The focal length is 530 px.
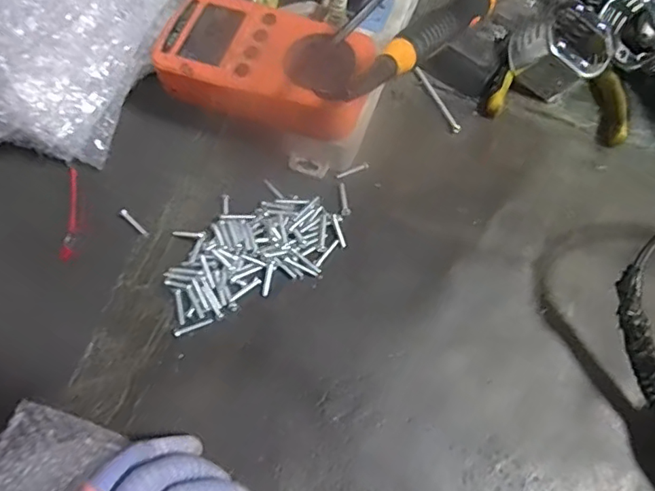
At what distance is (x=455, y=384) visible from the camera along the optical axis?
0.997 feet

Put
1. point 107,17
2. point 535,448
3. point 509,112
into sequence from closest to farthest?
point 535,448 → point 107,17 → point 509,112

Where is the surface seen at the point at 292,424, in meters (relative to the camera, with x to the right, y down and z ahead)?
(-0.020, 0.101, 0.298)

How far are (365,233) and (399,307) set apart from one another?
2.06 inches

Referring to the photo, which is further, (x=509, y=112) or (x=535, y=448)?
(x=509, y=112)

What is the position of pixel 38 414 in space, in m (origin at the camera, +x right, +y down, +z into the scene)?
(-0.162, 0.095, 0.298)

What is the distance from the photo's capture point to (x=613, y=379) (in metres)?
0.303

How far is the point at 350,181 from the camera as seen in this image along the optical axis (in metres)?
0.352

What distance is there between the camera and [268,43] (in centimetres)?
31.7

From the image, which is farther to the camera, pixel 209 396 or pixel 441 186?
pixel 441 186

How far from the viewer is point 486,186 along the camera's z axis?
0.352 m

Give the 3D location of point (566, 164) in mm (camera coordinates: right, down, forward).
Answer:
(162, -55, 356)

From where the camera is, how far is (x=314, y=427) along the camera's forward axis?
29.7cm

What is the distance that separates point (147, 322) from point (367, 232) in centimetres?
14.6

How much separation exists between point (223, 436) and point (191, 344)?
57 millimetres

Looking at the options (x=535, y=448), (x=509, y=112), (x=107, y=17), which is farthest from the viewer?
(x=509, y=112)

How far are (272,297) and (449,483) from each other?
0.144 meters

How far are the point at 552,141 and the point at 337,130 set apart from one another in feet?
0.527

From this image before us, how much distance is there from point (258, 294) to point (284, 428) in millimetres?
79

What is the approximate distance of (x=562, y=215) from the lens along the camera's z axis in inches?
13.49

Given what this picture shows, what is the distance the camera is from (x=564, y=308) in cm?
31.9

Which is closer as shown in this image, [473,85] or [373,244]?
[373,244]

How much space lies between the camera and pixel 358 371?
309 millimetres
